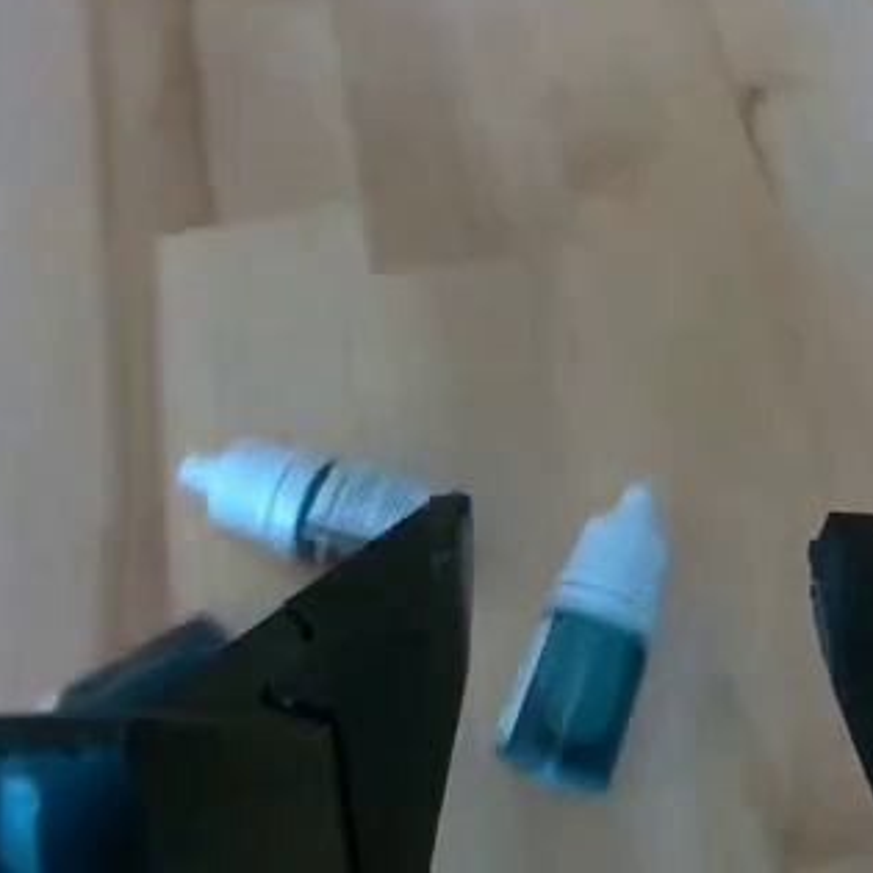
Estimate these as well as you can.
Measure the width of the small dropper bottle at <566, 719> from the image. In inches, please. 0.7 in
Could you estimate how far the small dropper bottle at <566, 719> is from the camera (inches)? 5.3 in
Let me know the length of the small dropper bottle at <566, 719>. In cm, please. 5.2 cm
